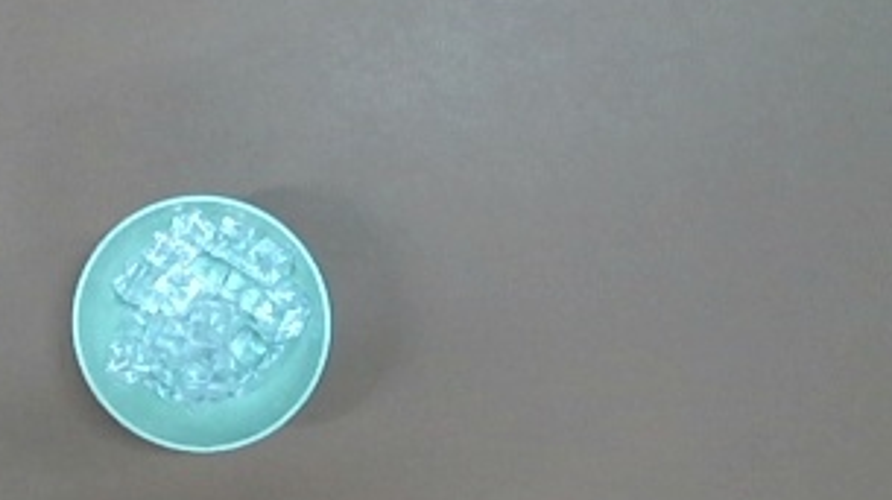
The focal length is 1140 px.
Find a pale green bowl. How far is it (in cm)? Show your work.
Pixel: (220, 425)
Edges: (74, 324), (329, 324)
Size in the image = 329 − 74 = 255 px
Physical size ≈ 13.4 cm
Depth = focal length × physical size ÷ size in the image = 1140 × 13.4 ÷ 255 = 59.9 cm
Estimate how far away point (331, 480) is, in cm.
65.0
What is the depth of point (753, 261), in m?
0.629
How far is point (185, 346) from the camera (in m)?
0.614
